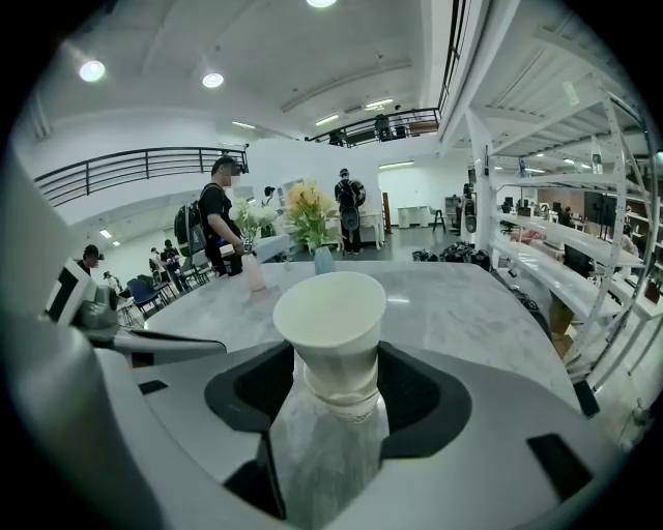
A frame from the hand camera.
**Question:** Can you tell how far pixel (200, 273) is from the camera?
**Answer:** around 8 ft

**Question:** What's the range from the camera to pixel (223, 149)?
**Answer:** around 11 ft

**Question:** How far is pixel (195, 282) from the cups located at (332, 332)?
**Answer:** around 14 ft

**Question:** camera to pixel (413, 326) longer than camera to pixel (311, 326)? Answer yes or no.
**Answer:** yes

**Question:** Need depth of pixel (195, 282) from the camera.
**Answer:** around 10 ft

**Question:** am i right that the cups located at (332, 332) is further from camera than pixel (225, 277)
Answer yes or no.
**Answer:** no

**Question:** What's the distance to pixel (351, 221) from the camera position?
**Answer:** around 10 ft

